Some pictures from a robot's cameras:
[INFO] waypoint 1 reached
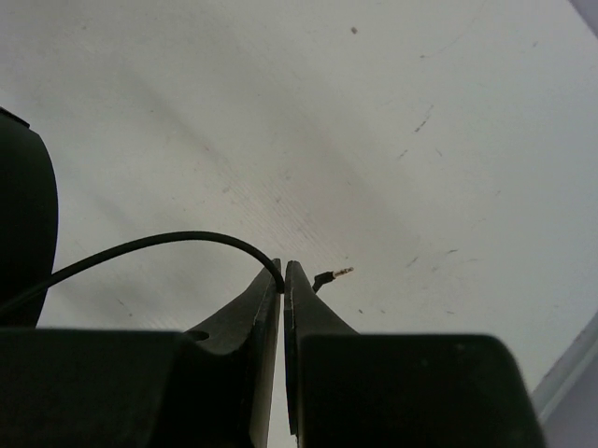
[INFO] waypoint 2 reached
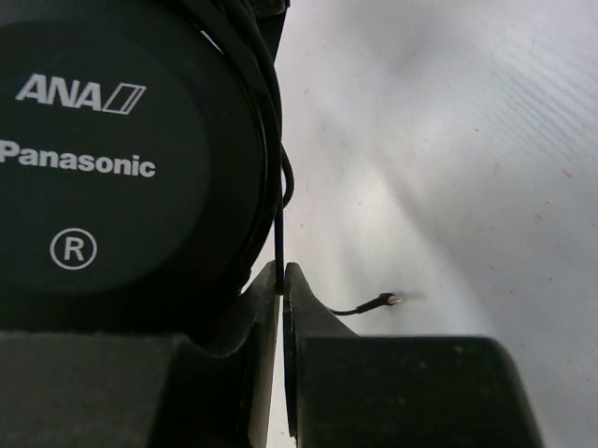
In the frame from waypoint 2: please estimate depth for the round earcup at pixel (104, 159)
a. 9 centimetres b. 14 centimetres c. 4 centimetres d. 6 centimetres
a
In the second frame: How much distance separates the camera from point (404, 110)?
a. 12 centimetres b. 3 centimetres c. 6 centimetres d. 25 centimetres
d
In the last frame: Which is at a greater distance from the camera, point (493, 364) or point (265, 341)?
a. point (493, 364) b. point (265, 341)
b
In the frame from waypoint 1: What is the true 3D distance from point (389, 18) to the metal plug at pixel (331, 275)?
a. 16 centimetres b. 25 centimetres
b
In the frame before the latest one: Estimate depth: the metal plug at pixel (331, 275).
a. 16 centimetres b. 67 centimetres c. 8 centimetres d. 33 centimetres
d
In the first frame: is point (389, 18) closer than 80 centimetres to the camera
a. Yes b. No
a
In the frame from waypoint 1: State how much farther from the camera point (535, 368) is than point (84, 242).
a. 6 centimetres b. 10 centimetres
a
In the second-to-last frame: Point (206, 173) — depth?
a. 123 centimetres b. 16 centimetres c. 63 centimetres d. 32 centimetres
d
